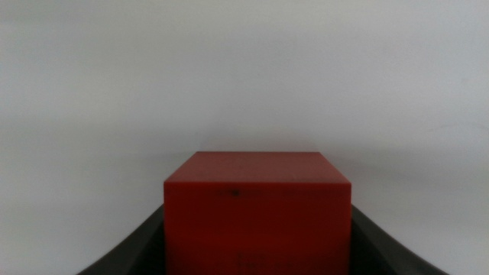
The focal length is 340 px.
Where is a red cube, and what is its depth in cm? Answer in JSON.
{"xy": [258, 203], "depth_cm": 9.0}
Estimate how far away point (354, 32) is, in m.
0.123
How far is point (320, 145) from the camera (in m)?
0.127
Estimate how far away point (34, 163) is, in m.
0.130
